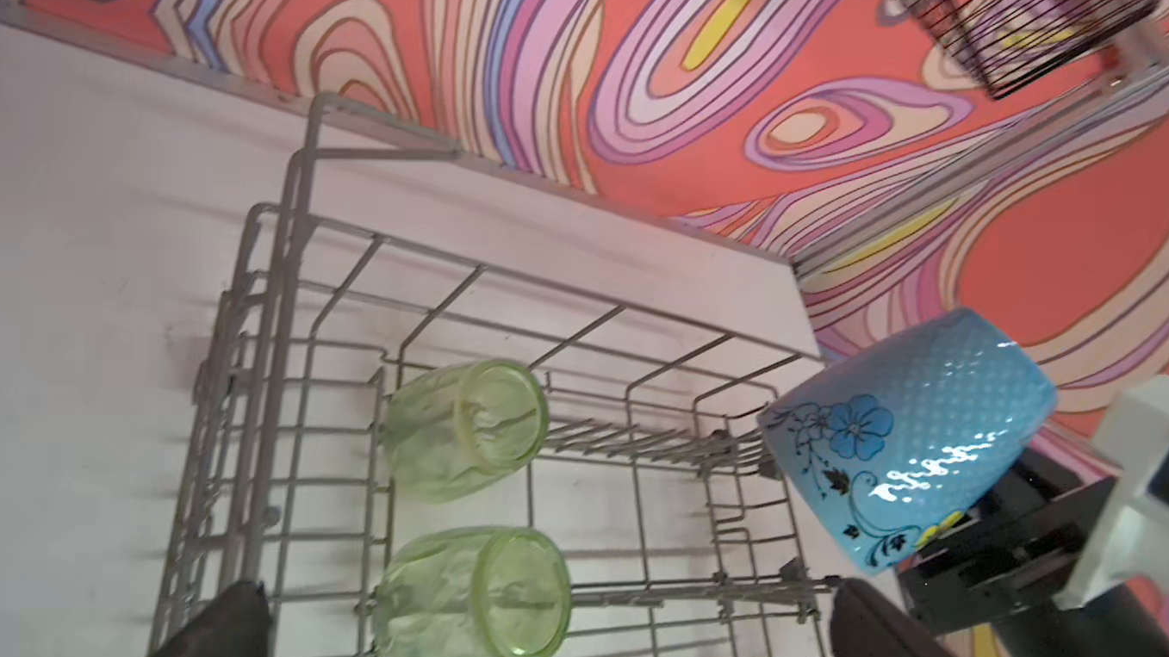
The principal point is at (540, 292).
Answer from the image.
Q: Estimate where the green tumbler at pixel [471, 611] is relative to the camera in 3D, returning x, y, z in metres with axes x right, y down, z forward.
A: (-0.038, 0.147, 0.281)
Q: Please state where the light blue handled mug is relative to the camera as three numbers (x, y, z) in metres, using axes x right, y down, z forward.
A: (0.144, 0.057, 0.240)
